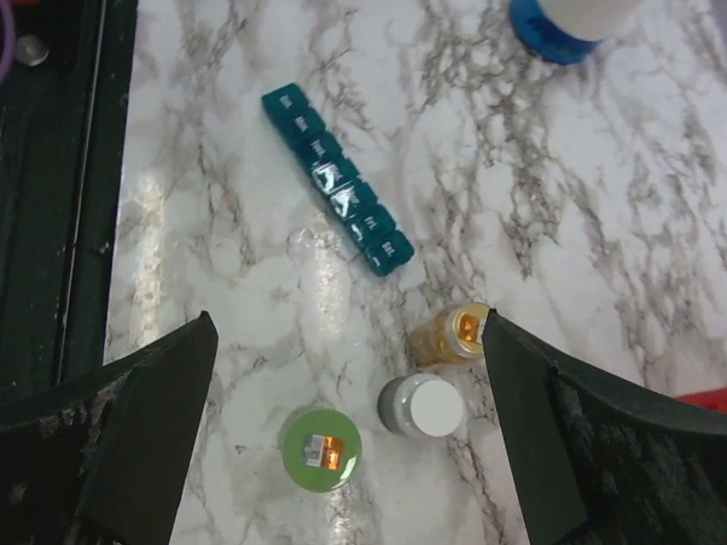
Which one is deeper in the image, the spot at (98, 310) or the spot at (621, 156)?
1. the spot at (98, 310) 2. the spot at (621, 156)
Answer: 2.
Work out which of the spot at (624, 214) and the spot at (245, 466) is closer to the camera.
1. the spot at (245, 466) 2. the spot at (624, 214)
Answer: 1.
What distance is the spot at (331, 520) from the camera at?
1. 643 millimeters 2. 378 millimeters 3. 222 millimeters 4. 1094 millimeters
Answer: 2.
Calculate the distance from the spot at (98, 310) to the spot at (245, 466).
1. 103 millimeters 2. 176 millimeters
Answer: 2.
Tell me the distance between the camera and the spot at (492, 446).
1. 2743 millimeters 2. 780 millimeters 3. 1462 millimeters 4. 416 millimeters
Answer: 4.
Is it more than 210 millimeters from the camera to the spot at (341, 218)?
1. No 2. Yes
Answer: 2.
